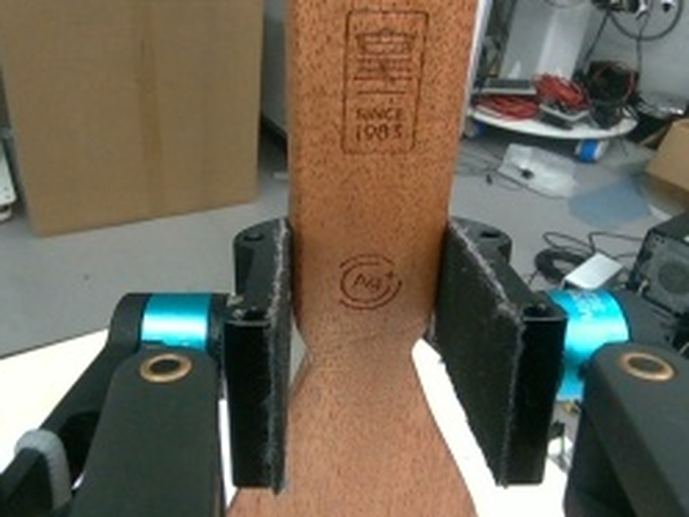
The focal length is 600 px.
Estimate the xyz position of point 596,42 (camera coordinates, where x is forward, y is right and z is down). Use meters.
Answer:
(3.122, 1.276, -1.100)

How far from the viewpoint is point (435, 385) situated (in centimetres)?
55.4

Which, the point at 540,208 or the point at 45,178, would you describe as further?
the point at 540,208

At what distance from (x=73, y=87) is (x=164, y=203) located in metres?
0.47

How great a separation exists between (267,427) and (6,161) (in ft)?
7.43

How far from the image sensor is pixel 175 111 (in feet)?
5.86

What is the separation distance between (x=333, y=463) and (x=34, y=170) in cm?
181.9

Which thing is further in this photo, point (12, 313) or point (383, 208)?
point (12, 313)

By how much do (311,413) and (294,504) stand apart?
0.059 feet

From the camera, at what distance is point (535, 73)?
9.076 ft

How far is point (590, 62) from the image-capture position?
3.08m

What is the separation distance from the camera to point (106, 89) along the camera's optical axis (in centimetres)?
164.7

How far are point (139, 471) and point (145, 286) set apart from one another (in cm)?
167.8

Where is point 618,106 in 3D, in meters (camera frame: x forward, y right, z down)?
(2.834, 1.254, -0.701)

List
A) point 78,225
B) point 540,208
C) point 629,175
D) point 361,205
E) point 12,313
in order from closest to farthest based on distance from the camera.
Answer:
point 361,205 < point 12,313 < point 78,225 < point 540,208 < point 629,175

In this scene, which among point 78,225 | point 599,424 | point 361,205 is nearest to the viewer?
point 599,424

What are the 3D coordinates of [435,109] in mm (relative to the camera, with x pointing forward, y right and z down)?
(87, 13, -22)

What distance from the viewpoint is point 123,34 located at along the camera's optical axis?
1589mm

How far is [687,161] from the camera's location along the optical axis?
2.29 m

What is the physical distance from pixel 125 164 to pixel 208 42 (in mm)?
444

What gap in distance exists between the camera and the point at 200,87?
1.78 metres

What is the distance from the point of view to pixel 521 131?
260.2cm

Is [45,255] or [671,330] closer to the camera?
[671,330]
